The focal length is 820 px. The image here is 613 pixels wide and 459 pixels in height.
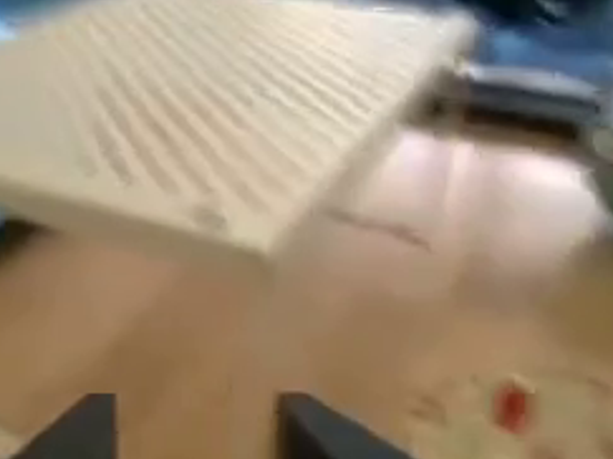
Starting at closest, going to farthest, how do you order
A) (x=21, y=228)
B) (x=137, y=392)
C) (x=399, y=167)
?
1. (x=137, y=392)
2. (x=21, y=228)
3. (x=399, y=167)

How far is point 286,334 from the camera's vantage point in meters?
0.455

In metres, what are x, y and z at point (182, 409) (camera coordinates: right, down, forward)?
(-0.060, 0.088, 0.394)

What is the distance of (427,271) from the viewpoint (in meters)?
0.540

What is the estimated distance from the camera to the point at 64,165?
287 millimetres

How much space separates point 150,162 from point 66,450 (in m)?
0.221

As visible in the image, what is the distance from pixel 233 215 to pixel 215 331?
0.203m

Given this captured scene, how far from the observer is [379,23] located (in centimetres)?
50.7

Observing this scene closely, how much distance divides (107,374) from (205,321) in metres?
0.073

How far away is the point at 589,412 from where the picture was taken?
1.388 ft

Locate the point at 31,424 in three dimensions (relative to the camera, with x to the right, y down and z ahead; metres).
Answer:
(-0.130, 0.093, 0.369)

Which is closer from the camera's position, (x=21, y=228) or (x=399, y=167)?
(x=21, y=228)

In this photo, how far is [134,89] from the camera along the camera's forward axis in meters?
0.365

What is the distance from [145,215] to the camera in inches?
10.23

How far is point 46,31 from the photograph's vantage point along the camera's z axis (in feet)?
1.460

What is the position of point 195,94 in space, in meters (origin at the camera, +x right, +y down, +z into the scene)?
(-0.050, -0.059, 0.364)

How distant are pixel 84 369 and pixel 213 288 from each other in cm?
11.0

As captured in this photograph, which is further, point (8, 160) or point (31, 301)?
point (31, 301)

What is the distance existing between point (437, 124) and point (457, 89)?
0.122ft

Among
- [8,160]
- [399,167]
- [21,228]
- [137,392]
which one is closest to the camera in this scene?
[8,160]

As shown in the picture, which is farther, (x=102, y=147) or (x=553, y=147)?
(x=553, y=147)

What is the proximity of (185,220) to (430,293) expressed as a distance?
11.03 inches

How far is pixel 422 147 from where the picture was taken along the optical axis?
742mm
